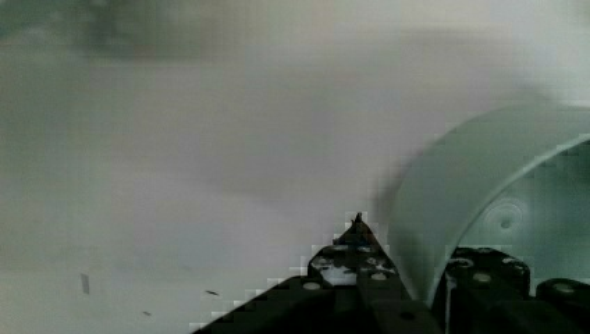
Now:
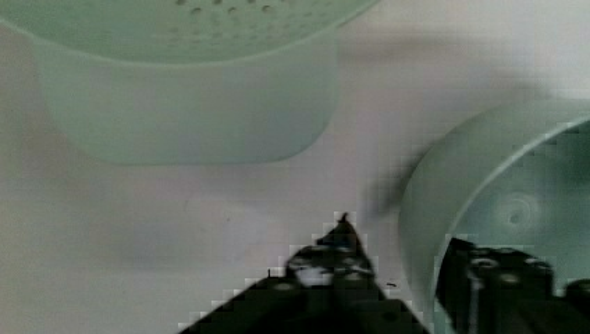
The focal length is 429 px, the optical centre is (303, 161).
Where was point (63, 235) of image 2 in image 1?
[246, 220]
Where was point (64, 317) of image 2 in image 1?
hidden
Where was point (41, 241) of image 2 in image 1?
[223, 225]
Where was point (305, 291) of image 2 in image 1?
on the gripper
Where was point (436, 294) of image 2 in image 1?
on the gripper
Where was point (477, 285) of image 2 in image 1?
on the gripper
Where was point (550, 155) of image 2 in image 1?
out of view
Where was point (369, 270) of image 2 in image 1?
on the gripper
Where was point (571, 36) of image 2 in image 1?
out of view
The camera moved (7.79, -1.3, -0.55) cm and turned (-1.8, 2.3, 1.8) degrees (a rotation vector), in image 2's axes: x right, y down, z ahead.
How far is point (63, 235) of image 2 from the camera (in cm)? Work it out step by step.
Same point in image 1: (246, 220)
Lens distortion: small
Without the rotation = (246, 220) rotated by (1.8, -2.3, -1.8) degrees = (230, 209)
Disparity in x = 230 - 63 = 167 px
Pixels from centre = 230 - 303 = -73 px
Depth = (focal length * move right - pixels from centre * move ahead) / disparity = (429 * 7.79 - (-73) * (-0.55)) / 167 = (3341.91 - 40.15) / 167 = 3301.76 / 167 = 19.8 cm
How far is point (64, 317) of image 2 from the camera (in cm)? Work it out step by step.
Same point in image 1: hidden, so can't triangulate
Depth by eye: about 19.7 cm
